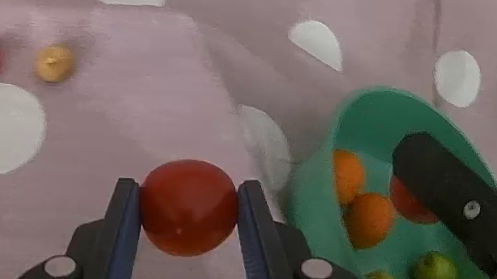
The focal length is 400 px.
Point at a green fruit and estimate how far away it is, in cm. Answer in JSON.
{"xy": [433, 270], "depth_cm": 25.1}
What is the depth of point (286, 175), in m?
0.29
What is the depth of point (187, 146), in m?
0.27
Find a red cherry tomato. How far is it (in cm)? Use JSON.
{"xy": [186, 196], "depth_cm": 11.2}
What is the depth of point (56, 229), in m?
0.21
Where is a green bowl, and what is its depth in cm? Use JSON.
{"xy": [372, 122], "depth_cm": 29.5}
